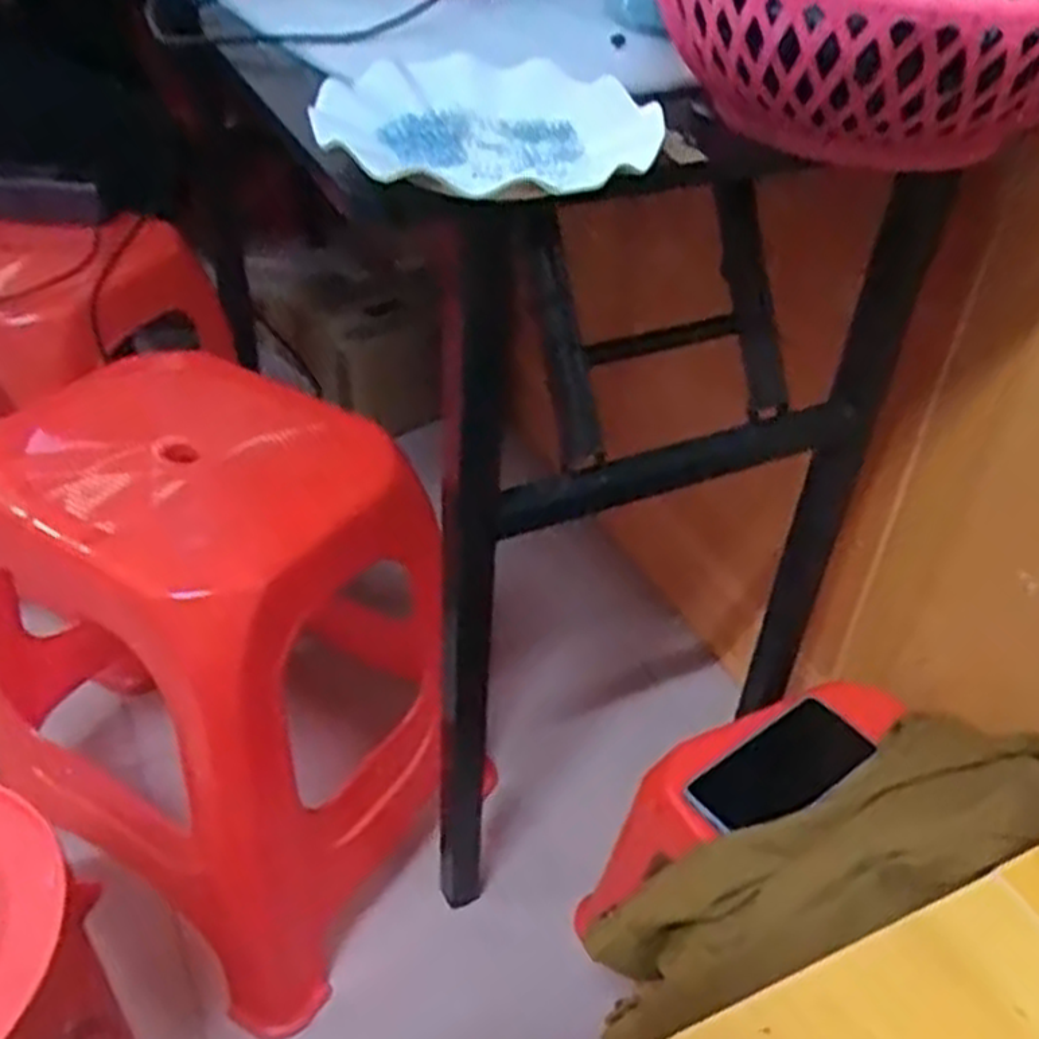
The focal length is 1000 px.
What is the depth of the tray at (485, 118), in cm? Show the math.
Edge pixels: (308, 116), (665, 136)
Physical span across the line of sight ≈ 20.1 cm
Apparent span = √((665 - 308)² + (136 - 116)²) = 358 px
Depth = focal length · physical span / apparent span = 1000 · 20.1 / 358 = 56.1 cm
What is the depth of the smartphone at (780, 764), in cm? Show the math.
Edge pixels: (711, 821), (848, 722)
Physical span across the line of sight ≈ 13.9 cm
Apparent span = √((848 - 711)² + (821 - 722)²) = 169 px
Depth = focal length · physical span / apparent span = 1000 · 13.9 / 169 = 82.2 cm
